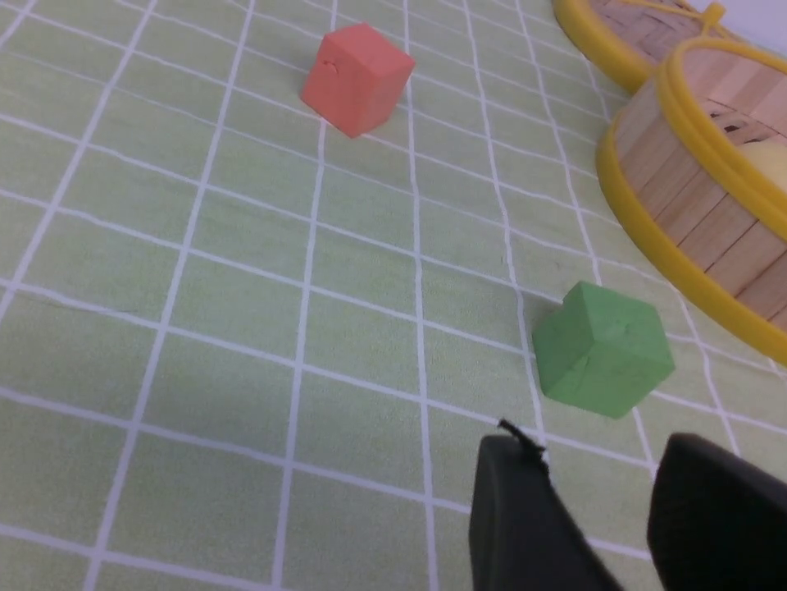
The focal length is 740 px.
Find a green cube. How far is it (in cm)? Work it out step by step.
Pixel: (600, 341)
Edges: (535, 329), (670, 374)
Size in pixels = √((670 − 535)² + (374 − 329)²) = 142 px
Actual size ≈ 5.3 cm
Distance = focal length × actual size ÷ size in pixels = 740 × 5.3 ÷ 142 = 27.6 cm
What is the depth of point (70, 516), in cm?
19.6
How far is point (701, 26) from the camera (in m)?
0.577
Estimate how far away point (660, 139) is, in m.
0.388
